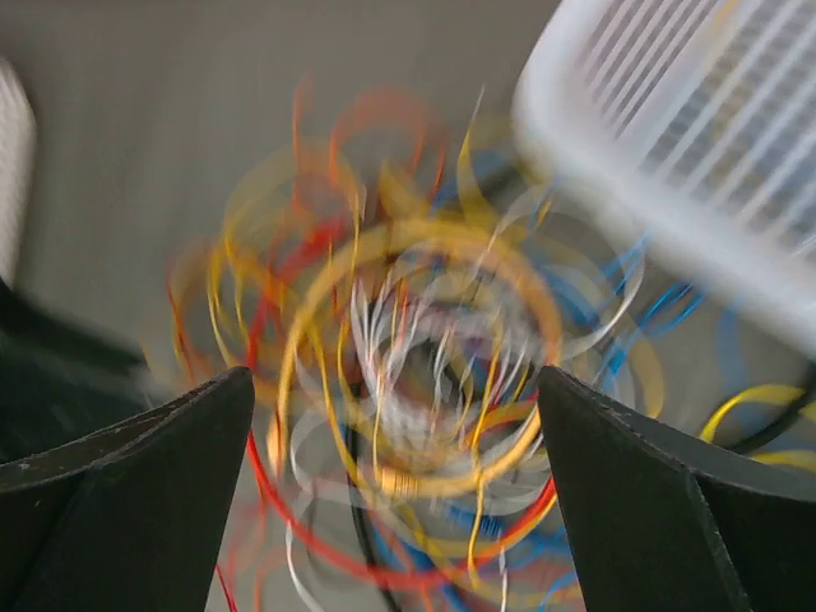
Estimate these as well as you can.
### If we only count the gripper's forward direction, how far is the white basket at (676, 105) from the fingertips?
18.8cm

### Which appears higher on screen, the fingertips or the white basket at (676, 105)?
the white basket at (676, 105)

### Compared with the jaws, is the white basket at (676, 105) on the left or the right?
right

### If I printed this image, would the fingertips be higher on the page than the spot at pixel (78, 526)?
yes

